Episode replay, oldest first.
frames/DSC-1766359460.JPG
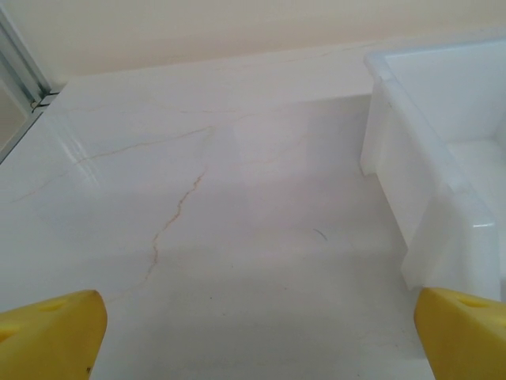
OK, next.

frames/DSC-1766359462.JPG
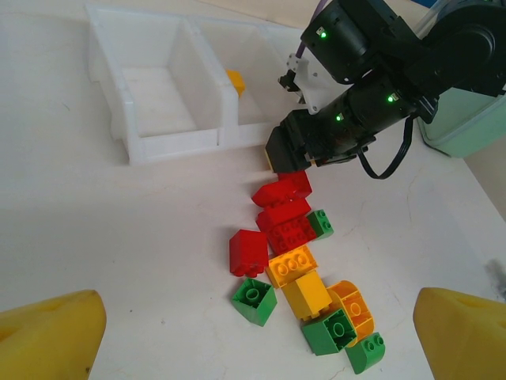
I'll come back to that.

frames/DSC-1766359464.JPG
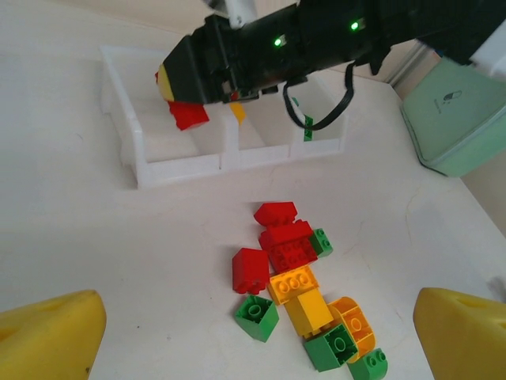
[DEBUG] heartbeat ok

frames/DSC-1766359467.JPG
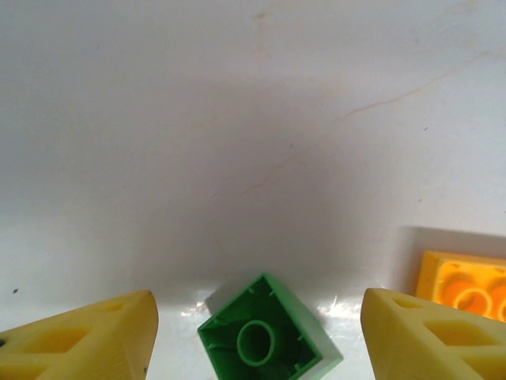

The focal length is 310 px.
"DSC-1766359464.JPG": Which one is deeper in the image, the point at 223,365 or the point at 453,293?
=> The point at 223,365
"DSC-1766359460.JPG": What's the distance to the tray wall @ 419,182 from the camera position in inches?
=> 6.0 inches
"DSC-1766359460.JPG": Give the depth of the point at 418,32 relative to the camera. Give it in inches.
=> 16.1 inches
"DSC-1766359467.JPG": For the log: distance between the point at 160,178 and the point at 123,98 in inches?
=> 1.2 inches
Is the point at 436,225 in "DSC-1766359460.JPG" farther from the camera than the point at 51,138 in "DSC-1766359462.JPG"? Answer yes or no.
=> No
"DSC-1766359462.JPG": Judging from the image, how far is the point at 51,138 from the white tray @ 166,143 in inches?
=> 4.6 inches
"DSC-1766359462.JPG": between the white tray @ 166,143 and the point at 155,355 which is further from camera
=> The white tray @ 166,143
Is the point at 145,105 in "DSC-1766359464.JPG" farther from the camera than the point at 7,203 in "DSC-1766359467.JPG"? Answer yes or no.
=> Yes
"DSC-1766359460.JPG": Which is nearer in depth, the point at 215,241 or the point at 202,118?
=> The point at 215,241
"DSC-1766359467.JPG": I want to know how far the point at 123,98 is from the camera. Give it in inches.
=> 4.1 inches
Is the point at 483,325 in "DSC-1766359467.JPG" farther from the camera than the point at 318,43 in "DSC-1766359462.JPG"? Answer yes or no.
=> No
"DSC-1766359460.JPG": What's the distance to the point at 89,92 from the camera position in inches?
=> 15.4 inches
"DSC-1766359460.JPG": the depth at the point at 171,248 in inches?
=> 8.2 inches
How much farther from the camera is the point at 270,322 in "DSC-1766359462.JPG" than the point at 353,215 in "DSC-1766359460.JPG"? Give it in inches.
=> 4.5 inches
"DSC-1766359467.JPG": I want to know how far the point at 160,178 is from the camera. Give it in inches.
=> 4.3 inches
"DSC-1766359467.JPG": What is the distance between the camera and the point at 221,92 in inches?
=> 4.2 inches
